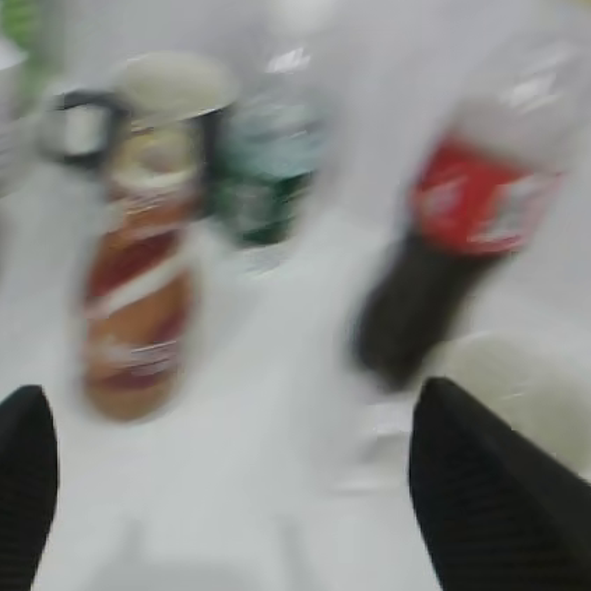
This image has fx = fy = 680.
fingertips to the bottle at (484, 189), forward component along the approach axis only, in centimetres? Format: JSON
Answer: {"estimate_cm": 15.9}
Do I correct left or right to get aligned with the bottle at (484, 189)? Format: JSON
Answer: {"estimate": "right"}
